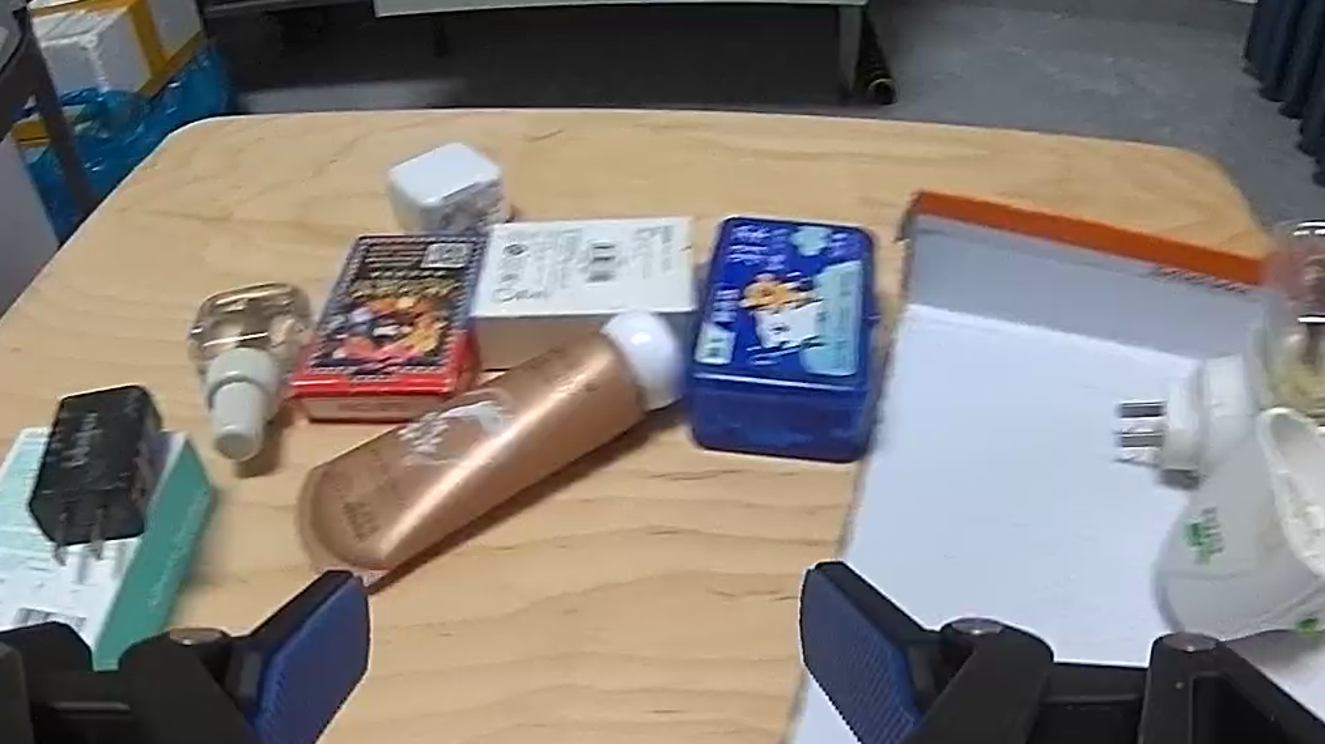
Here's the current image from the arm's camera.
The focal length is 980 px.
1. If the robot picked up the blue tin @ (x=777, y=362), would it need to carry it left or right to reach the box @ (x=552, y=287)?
left
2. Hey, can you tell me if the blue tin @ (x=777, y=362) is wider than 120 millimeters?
no
